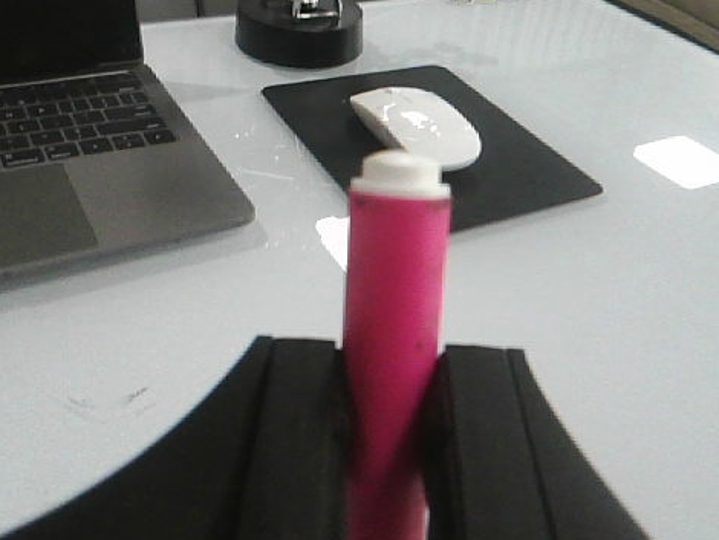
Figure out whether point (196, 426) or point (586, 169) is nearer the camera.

Point (196, 426).

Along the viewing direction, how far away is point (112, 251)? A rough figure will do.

15 in.

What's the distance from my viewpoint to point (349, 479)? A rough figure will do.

4 in.

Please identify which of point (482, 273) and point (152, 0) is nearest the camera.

Point (482, 273).

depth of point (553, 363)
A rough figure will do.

14 in.

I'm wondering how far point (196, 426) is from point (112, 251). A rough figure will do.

12 in.

